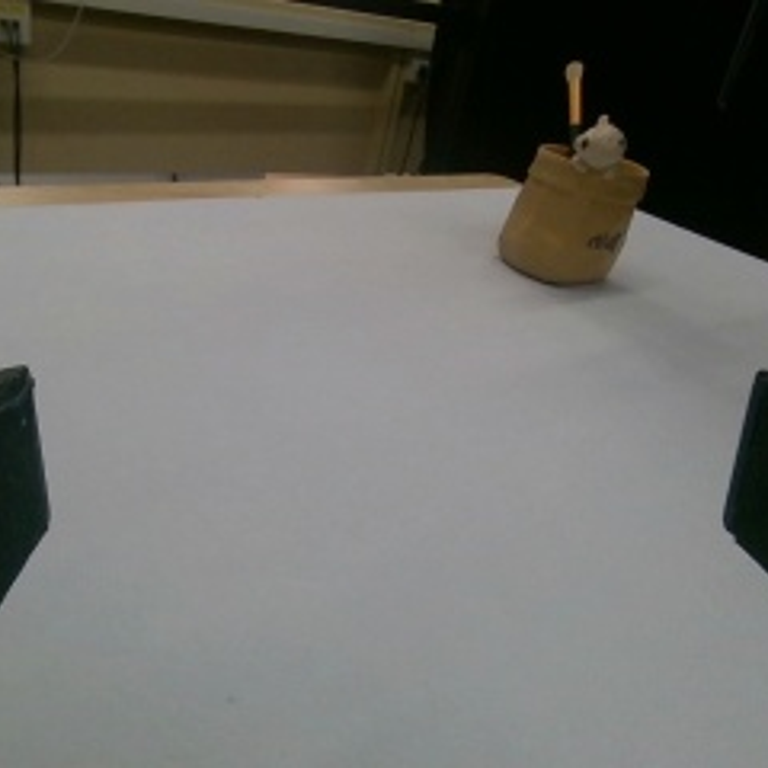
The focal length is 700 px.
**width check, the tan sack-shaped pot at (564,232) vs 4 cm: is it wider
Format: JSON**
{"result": true}

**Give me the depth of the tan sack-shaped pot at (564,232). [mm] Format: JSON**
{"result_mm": 441}

